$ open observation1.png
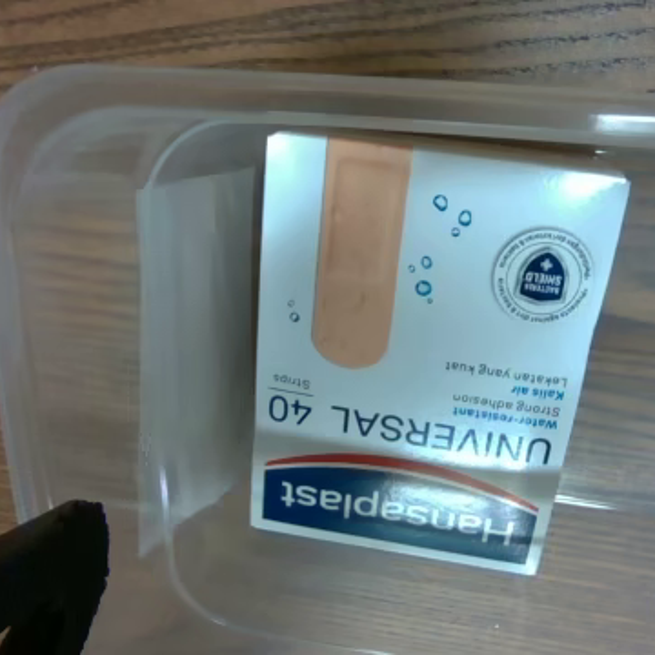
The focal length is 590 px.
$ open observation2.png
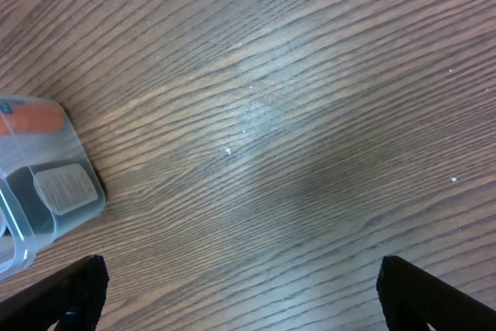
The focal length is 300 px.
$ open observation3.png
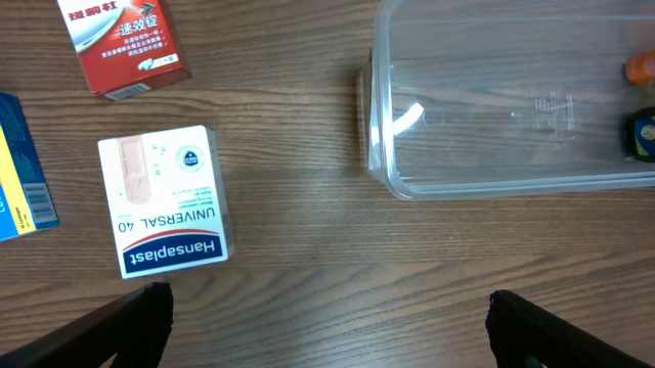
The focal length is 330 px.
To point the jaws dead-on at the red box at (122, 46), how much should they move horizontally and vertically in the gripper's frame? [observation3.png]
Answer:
left by 15.8cm and up by 5.7cm
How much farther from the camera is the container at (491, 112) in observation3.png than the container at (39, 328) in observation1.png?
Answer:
11.6cm
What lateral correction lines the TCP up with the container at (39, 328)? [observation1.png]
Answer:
left by 11.7cm
